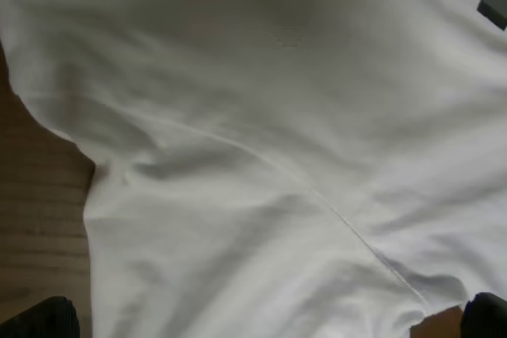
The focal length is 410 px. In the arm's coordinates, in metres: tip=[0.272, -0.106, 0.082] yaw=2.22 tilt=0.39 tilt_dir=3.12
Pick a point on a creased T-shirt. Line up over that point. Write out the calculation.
Creased T-shirt: at (365, 113)
Going straight down, the gripper lands at: (217, 214)
Offset right in the picture ≈ 0.069 m
Offset up in the picture ≈ 0.044 m
Picture right, in the arm's axes = (cos(yaw), sin(yaw)) = (cos(2.22), sin(2.22)) = (-0.605, 0.797)
Picture up, in the arm's axes = (-sin(yaw), cos(yaw)) = (-0.797, -0.605)
Move = offset right × picture right + offset up × picture up = 0.069 × (-0.605, 0.797) + 0.044 × (-0.797, -0.605) = (-0.077, 0.028) m
Target = tip + move = (0.272, -0.106) + (-0.077, 0.028) = (0.195, -0.078) m
Length of the move = √((-0.077)² + 0.028²) = 0.082 m
Lined up to begin with (within 0.02 m)? 0.082 ≥ 0.02, so no
